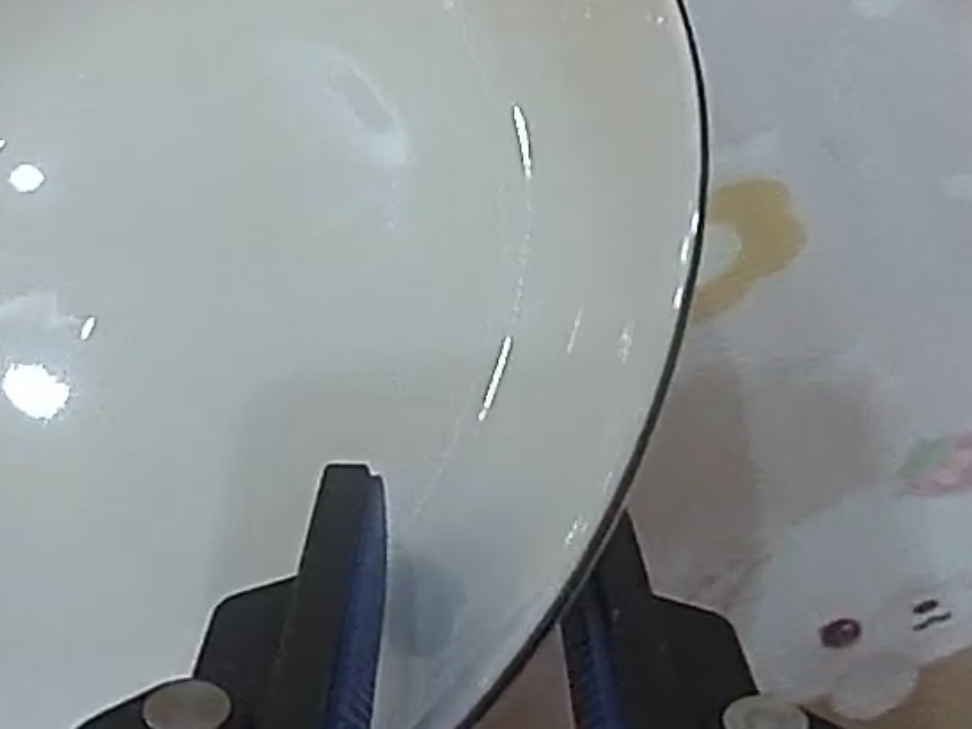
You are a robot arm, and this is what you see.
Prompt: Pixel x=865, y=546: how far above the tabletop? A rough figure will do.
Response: 0 mm

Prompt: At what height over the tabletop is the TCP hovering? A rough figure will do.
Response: 33 mm

